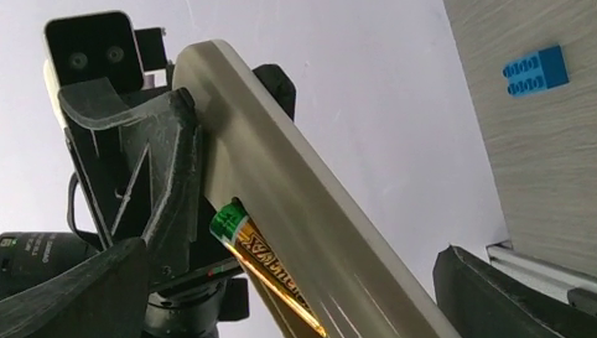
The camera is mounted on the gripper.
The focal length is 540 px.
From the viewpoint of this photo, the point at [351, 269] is 115 mm away.
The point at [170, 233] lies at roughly 171 mm from the camera.
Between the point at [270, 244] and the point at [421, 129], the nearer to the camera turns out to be the point at [270, 244].
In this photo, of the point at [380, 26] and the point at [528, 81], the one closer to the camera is the point at [528, 81].
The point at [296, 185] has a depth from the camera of 129 mm.
